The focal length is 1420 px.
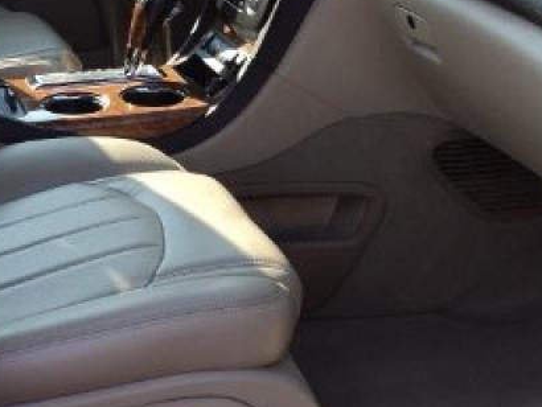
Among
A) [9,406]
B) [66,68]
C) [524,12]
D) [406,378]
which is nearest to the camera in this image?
[9,406]

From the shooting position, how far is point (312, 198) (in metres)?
2.68

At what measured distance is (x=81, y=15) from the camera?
382cm

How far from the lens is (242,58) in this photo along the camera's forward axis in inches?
107

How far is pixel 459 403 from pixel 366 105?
22.5 inches

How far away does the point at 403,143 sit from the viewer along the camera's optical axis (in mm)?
2648

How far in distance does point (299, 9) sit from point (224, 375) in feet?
3.30

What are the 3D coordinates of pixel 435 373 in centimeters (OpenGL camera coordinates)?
(29, -30, -253)

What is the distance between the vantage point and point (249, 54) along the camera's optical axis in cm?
270

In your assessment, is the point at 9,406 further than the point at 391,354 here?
No

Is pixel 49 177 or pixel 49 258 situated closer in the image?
pixel 49 258

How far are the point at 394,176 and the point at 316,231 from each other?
0.58ft

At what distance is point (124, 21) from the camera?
3.71 m

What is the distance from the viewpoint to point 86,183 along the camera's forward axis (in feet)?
7.21

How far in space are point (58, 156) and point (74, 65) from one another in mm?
853

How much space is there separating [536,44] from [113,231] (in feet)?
2.10

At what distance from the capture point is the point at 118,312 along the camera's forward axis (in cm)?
174

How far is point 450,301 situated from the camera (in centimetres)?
272

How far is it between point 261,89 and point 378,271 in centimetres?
41

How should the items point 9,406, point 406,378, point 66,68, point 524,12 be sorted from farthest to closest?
point 66,68
point 406,378
point 524,12
point 9,406

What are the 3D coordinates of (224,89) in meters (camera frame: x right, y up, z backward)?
(-0.09, 0.22, -2.71)

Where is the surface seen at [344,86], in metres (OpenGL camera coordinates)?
(0.13, 0.22, -2.63)

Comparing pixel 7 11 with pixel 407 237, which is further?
pixel 7 11
